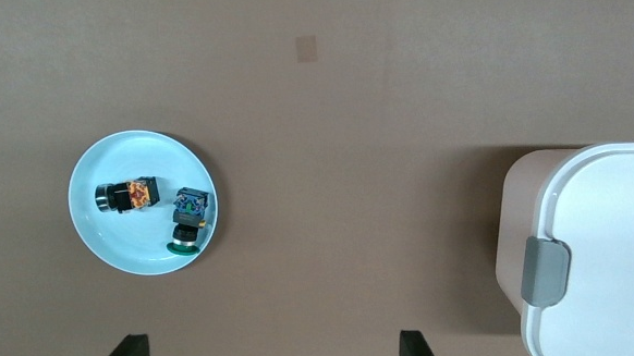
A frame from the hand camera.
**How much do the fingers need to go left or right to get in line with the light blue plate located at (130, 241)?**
left 216 millimeters

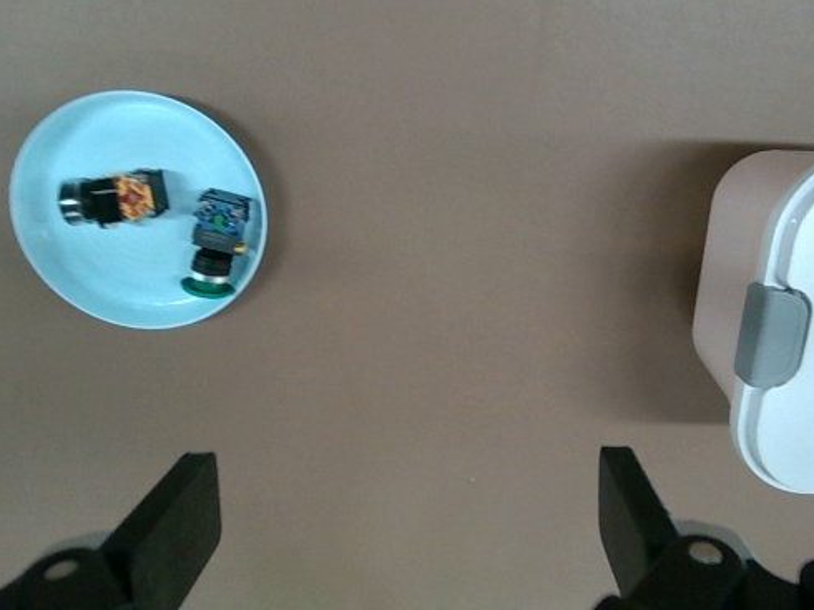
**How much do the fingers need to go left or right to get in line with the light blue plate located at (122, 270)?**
left 252 millimeters

